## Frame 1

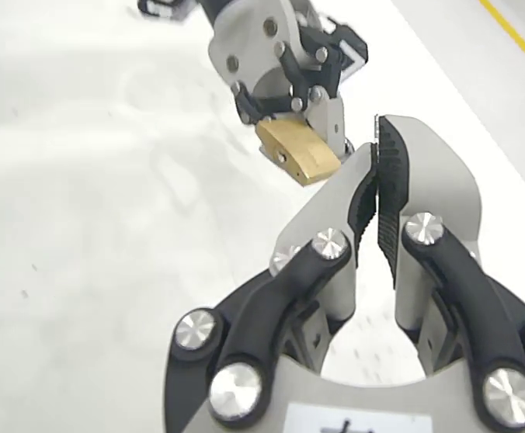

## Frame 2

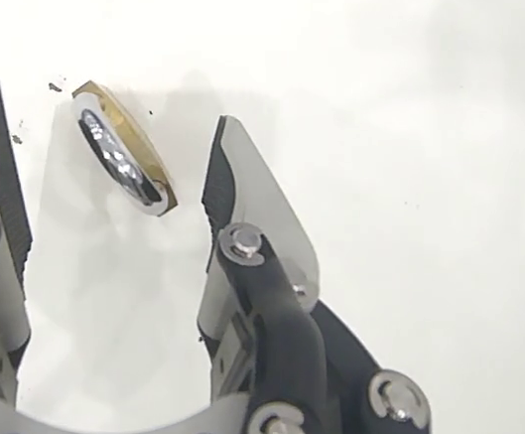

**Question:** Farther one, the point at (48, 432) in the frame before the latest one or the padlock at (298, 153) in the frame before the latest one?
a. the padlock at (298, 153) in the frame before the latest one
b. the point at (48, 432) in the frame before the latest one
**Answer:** b

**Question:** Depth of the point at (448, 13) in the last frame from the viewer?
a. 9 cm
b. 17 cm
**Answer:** b

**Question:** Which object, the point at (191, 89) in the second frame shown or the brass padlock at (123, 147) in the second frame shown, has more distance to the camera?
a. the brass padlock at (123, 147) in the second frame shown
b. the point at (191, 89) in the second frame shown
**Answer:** b

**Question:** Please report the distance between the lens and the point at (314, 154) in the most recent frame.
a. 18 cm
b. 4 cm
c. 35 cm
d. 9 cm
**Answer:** a

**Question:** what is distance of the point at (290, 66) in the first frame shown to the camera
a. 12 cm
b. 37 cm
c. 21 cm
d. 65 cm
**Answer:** c

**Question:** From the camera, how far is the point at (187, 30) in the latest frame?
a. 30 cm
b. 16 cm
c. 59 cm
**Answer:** b

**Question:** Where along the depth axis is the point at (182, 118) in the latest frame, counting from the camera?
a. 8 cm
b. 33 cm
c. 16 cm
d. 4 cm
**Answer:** c

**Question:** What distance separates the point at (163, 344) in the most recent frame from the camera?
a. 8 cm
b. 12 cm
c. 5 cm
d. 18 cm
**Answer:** d

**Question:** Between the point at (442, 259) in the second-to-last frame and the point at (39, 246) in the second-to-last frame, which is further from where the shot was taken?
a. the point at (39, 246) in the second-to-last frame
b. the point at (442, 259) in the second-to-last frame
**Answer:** a

